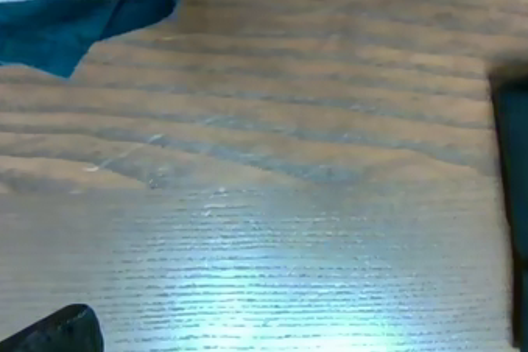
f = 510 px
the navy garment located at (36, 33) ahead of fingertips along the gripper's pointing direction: 105 mm.
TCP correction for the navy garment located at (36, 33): 106 mm to the left, 31 mm up.
